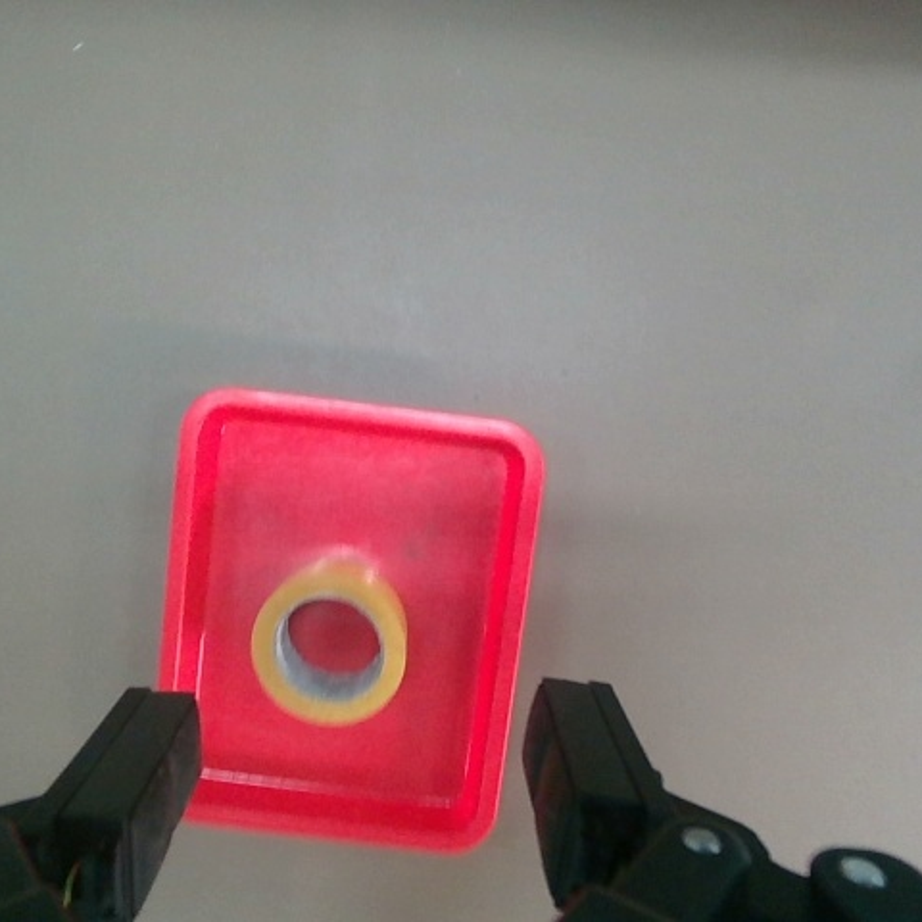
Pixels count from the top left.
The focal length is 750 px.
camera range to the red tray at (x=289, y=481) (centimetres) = 57
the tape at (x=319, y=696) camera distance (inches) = 21
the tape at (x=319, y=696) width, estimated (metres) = 0.11
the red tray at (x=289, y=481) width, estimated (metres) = 0.26
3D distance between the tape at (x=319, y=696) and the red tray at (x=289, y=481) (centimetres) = 16
